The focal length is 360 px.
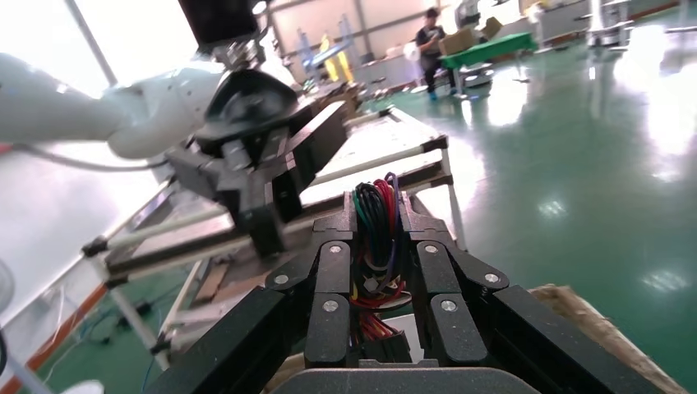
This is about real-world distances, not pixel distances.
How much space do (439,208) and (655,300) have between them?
852 millimetres

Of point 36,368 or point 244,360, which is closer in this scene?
point 244,360

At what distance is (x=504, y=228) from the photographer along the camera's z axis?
6.480 ft

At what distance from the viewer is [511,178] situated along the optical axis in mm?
2446

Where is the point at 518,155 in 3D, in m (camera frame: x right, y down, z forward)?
(1.279, -0.351, 2.748)

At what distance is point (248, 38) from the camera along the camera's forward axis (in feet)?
0.782

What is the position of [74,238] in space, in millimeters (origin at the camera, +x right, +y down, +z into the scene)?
(-2001, 270, 2559)

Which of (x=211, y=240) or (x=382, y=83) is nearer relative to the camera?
(x=211, y=240)

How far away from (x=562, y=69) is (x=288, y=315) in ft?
18.474

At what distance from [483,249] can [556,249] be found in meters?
0.334

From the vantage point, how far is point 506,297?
3.57 inches

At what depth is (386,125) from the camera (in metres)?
1.346

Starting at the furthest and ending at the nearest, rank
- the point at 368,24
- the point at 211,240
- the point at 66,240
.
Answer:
the point at 368,24 → the point at 66,240 → the point at 211,240

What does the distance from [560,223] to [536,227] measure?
0.398 feet

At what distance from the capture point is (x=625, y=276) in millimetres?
1450

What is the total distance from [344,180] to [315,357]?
102.8cm

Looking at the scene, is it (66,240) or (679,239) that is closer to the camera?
(679,239)

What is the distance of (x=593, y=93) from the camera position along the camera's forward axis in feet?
11.617

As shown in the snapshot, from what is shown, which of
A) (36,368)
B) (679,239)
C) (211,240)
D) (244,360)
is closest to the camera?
(244,360)

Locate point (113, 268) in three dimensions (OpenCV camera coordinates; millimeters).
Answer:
(-702, 198, 1049)

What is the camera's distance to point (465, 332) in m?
0.078

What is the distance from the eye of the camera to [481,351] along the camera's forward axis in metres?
0.073

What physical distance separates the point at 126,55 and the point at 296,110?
12.860 ft
